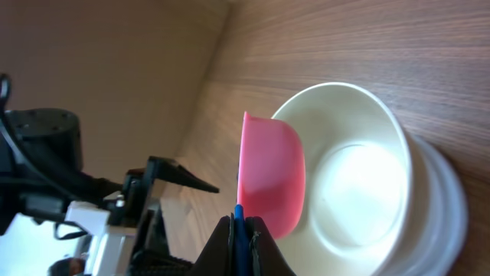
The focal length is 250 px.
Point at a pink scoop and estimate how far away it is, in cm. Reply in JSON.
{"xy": [271, 169], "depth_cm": 12.6}
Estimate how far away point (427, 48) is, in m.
0.244
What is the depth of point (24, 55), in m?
0.688
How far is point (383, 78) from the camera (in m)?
0.278
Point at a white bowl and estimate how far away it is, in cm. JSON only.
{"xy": [342, 241], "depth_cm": 23.0}
